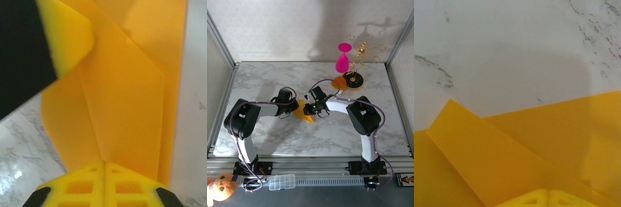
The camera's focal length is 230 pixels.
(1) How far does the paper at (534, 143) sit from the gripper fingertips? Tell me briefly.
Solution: Around 2.6 centimeters to the paper at (534, 143).
